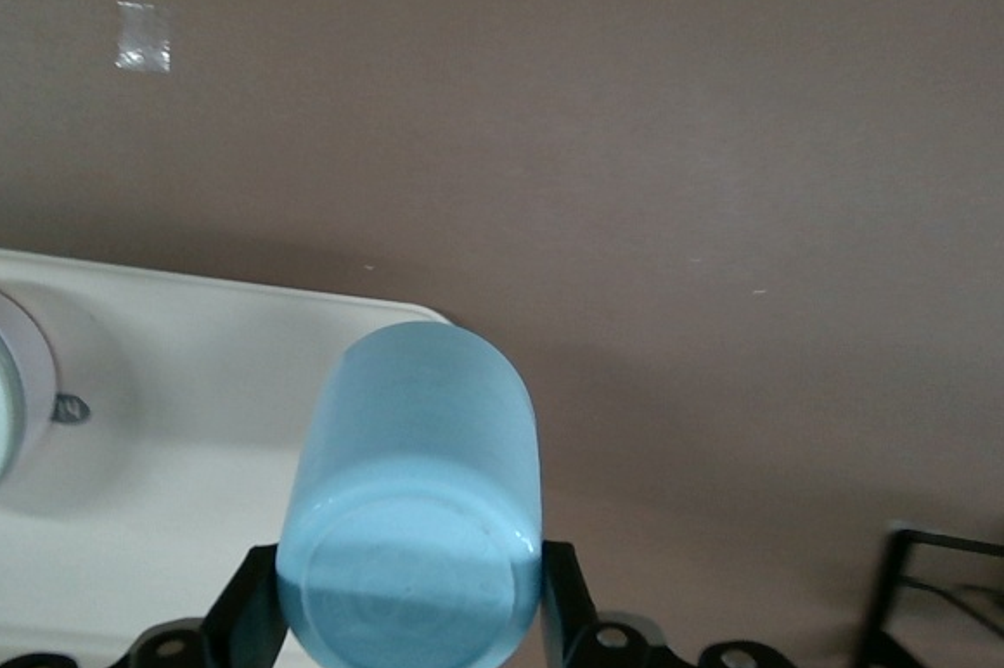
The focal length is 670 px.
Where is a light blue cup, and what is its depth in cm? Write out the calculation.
Location: (409, 551)
Endpoints: (289, 506), (540, 513)
Apparent span = sqrt((540 - 289)**2 + (513 - 506)**2) = 251 px
Physical span ~ 5.5 cm
Depth = focal length * physical span / apparent span = 670 * 5.5 / 251 = 14.7 cm
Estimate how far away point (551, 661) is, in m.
0.137
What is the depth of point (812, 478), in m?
0.362
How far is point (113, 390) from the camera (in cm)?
33.3
